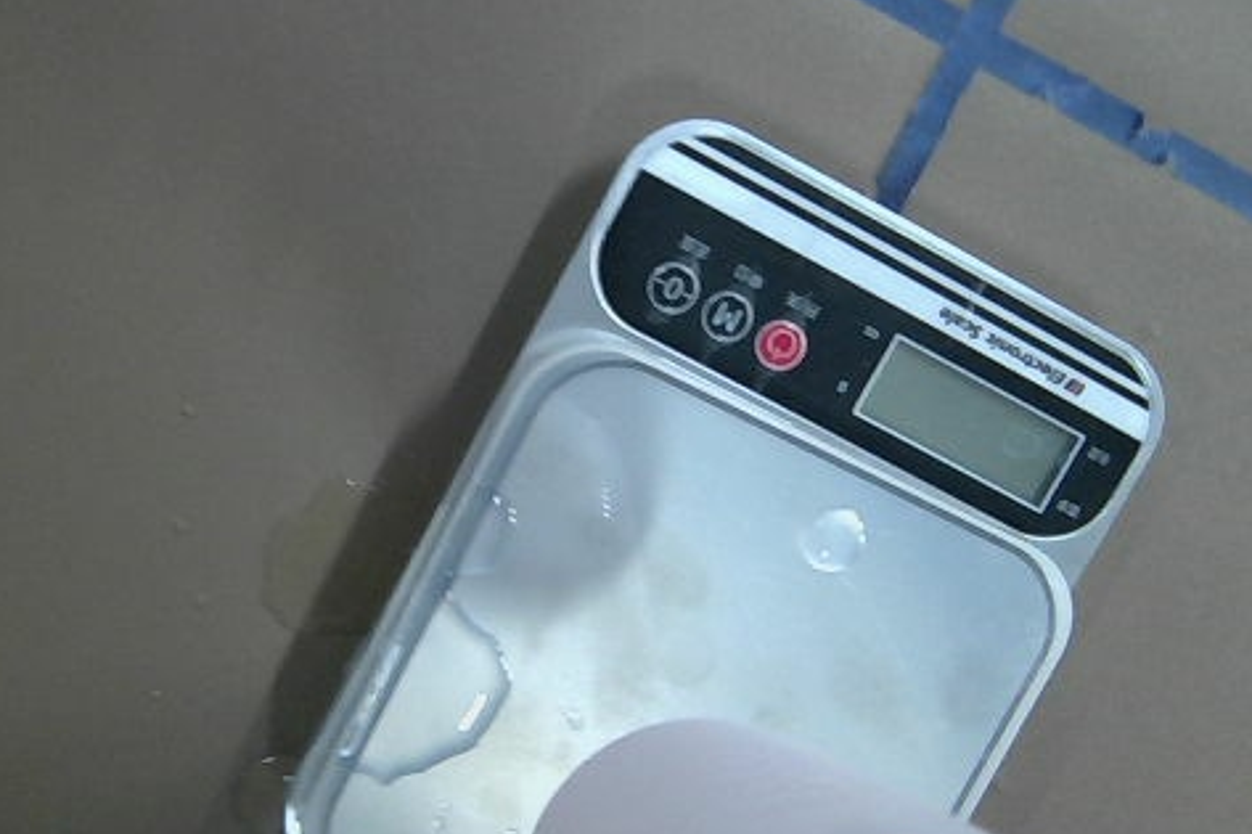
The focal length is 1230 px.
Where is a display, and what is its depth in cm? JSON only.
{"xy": [970, 424], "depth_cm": 29.3}
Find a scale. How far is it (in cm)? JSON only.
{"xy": [745, 636], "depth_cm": 28.3}
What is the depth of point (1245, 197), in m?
0.310
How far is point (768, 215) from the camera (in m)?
0.284
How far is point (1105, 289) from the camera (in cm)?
31.1
